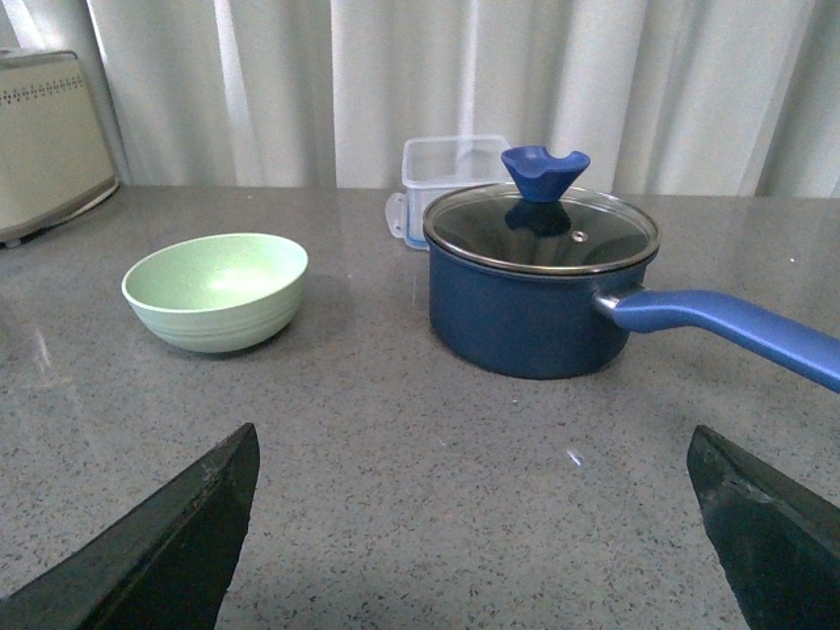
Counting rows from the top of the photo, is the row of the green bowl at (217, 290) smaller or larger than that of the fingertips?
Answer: smaller
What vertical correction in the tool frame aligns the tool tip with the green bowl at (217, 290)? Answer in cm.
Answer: down: 13.0
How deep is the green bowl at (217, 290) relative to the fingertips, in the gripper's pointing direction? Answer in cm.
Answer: 32.1
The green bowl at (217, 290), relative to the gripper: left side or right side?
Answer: left
